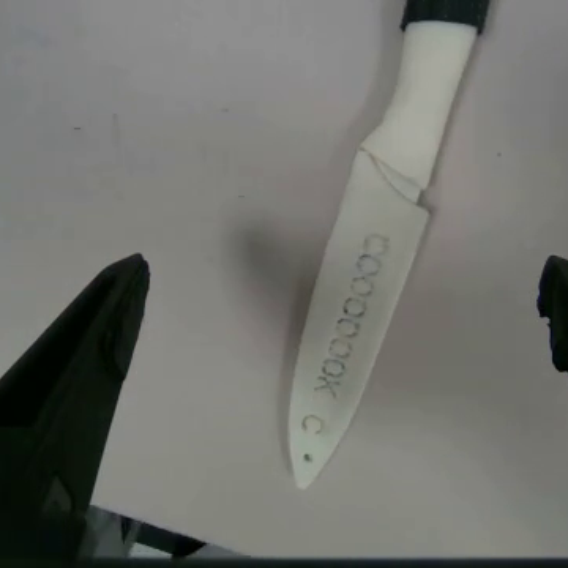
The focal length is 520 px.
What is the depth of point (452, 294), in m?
0.168
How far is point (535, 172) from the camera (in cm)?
15.8
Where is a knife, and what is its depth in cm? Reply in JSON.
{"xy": [374, 237], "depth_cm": 16.2}
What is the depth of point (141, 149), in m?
0.159
